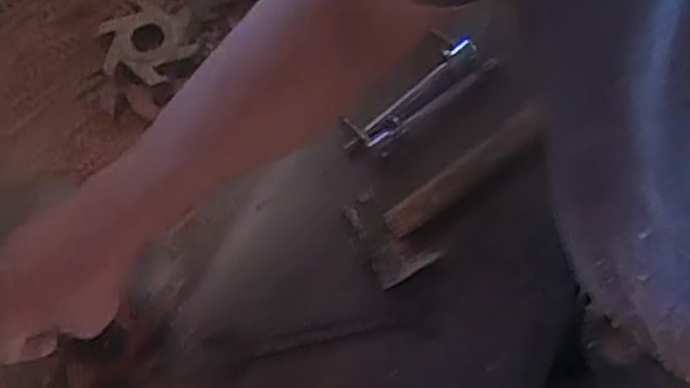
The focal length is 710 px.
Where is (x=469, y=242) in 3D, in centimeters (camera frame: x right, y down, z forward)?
(11.8, 4.6, 67.7)

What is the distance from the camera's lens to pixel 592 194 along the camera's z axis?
425 mm

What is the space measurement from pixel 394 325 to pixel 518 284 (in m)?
0.12

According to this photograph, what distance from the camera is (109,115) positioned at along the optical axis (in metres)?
0.72

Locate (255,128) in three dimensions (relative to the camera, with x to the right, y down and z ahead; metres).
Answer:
(-0.057, -0.042, 0.454)

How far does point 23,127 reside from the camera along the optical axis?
0.74m

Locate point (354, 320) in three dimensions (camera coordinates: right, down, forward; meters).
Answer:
(0.009, 0.119, 0.667)

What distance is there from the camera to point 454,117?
2.314ft

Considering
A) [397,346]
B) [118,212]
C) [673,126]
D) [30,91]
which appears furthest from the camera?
[30,91]

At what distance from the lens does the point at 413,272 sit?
2.189 feet

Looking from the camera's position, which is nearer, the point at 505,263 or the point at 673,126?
the point at 673,126

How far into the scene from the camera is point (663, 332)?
43.1cm

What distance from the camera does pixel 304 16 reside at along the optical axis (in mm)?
439

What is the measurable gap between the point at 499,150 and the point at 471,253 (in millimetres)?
106

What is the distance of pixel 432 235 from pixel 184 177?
11.36 inches

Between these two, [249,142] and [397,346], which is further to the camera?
[397,346]

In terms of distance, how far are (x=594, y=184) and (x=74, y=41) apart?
56.4 centimetres

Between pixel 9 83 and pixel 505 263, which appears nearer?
pixel 505 263

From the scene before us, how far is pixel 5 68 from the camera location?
756 mm

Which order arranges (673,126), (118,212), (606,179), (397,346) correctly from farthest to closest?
1. (397,346)
2. (118,212)
3. (606,179)
4. (673,126)

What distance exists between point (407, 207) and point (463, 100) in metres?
0.12

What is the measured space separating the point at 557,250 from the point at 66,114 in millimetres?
508

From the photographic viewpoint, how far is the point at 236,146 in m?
0.46
